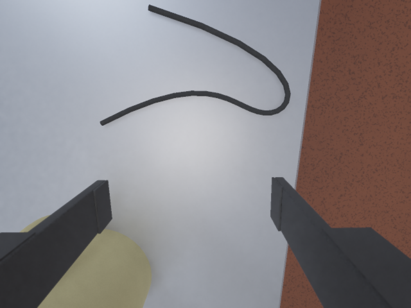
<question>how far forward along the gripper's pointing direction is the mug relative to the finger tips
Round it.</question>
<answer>3 centimetres</answer>
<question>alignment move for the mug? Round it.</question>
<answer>6 centimetres to the left, then 7 centimetres down</answer>
